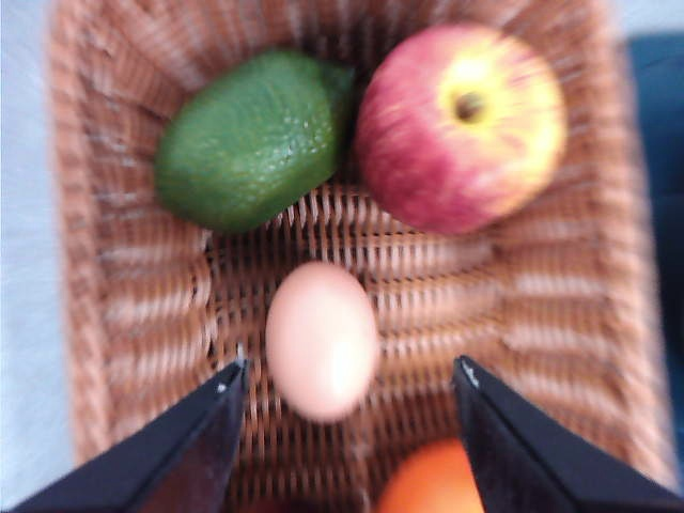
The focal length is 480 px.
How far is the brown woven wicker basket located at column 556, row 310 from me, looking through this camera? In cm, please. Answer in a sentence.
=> The brown woven wicker basket located at column 556, row 310 is at a depth of 19.2 cm.
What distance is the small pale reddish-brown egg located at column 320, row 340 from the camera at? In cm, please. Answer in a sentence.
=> In camera coordinates, the small pale reddish-brown egg located at column 320, row 340 has a depth of 17.5 cm.
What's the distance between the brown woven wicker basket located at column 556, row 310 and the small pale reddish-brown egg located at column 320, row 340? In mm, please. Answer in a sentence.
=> The distance of the brown woven wicker basket located at column 556, row 310 from the small pale reddish-brown egg located at column 320, row 340 is about 94 mm.
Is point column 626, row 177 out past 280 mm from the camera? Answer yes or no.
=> No.
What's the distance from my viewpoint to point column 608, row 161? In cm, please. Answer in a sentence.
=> Point column 608, row 161 appears at a camera distance of 16.8 cm.
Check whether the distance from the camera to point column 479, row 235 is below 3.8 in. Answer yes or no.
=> No.
